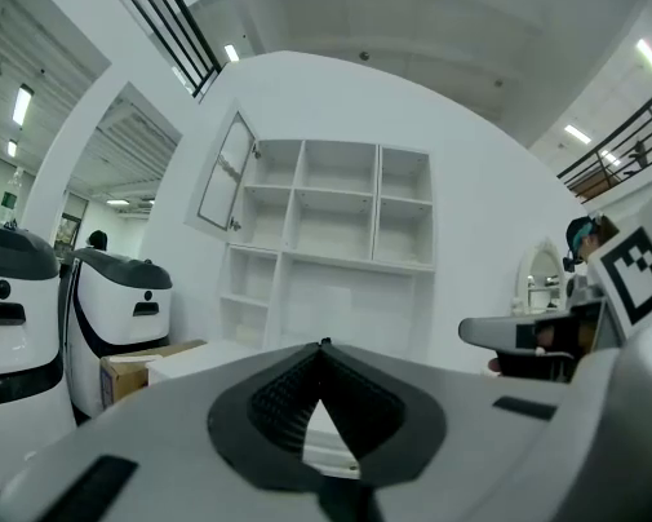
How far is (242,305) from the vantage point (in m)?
1.123

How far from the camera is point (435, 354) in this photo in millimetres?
1004

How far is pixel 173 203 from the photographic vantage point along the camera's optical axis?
4.431 feet

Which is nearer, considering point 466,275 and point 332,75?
point 466,275

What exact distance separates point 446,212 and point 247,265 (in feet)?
4.238

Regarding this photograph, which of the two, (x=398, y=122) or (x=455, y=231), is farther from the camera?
(x=398, y=122)

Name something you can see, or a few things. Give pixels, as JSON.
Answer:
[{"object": "cardboard box", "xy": [136, 374]}]

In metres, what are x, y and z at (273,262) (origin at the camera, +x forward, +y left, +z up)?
(1.153, 0.320, -0.014)

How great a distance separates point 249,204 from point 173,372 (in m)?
0.908

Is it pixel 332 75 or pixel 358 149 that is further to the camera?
pixel 332 75

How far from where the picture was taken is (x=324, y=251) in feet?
3.712

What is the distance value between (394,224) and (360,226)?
20.3cm

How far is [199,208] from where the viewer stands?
67.7 centimetres

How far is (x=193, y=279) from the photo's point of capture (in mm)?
1222

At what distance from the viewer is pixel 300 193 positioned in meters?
0.982

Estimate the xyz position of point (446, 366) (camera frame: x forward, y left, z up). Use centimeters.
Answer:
(98.7, -70.4, -62.8)

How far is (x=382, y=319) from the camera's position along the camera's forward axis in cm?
104.5

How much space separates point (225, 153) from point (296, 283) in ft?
2.568
